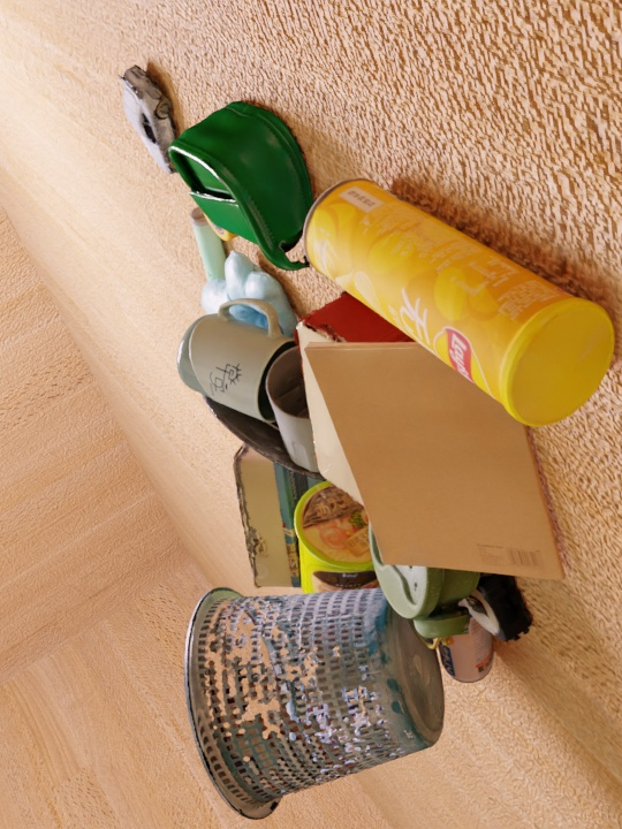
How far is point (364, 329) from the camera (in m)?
0.79
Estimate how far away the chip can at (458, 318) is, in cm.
61.7
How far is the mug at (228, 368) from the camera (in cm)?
102.2
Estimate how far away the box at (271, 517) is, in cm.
116.1
